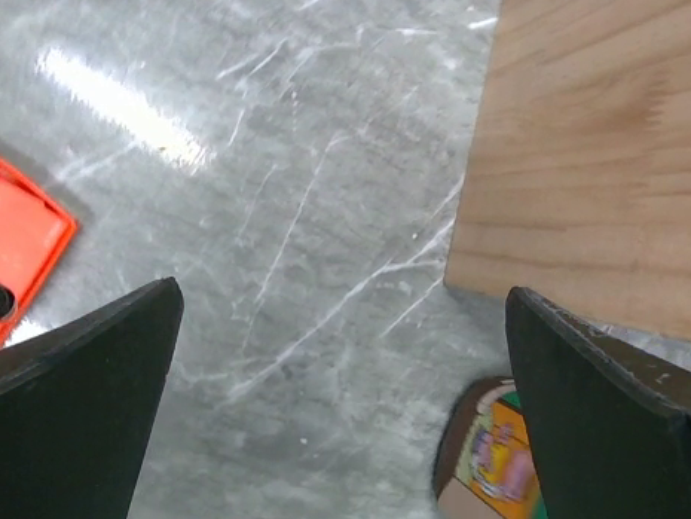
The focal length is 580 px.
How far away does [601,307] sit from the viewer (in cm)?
22.2

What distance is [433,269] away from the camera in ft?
1.097

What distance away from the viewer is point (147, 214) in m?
0.281

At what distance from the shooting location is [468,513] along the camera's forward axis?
31.3cm

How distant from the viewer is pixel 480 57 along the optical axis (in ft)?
1.099

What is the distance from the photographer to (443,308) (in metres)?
0.339

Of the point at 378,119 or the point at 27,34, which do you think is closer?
the point at 27,34

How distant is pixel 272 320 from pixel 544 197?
0.488 feet

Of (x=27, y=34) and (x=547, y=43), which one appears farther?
(x=547, y=43)

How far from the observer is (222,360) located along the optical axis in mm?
298

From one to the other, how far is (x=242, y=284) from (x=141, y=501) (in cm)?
11.5

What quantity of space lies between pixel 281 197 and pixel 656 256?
177 mm

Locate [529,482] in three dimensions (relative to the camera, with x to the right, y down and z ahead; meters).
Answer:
(0.089, 0.107, 0.282)

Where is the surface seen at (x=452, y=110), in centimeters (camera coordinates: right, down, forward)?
(6.2, -8.6, 33.1)

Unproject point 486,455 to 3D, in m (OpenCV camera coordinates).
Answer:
(0.075, 0.103, 0.309)

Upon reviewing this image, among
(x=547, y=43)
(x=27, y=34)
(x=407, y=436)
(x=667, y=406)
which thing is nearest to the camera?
(x=667, y=406)

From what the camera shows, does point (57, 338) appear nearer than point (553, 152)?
Yes

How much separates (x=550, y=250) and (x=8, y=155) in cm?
24.5

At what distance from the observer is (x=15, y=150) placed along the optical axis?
0.853 ft

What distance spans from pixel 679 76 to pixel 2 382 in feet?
0.743

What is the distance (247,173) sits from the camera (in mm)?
295

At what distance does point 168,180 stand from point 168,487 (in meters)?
0.151

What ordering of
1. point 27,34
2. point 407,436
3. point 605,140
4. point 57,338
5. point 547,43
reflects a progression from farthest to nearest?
point 407,436, point 547,43, point 27,34, point 605,140, point 57,338
